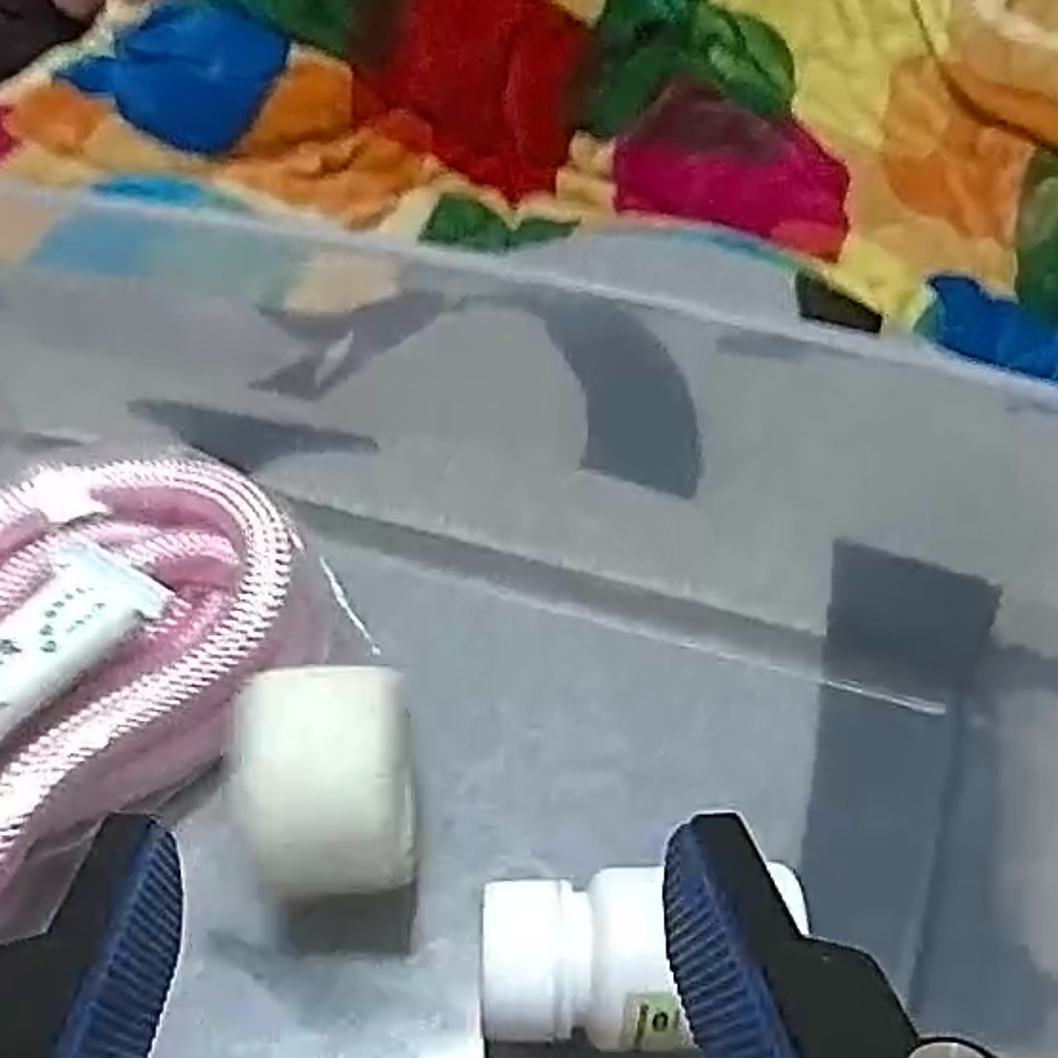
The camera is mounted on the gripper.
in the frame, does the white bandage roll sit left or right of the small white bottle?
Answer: Left.
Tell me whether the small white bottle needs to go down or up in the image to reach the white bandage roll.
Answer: Up.
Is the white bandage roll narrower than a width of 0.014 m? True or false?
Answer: False.
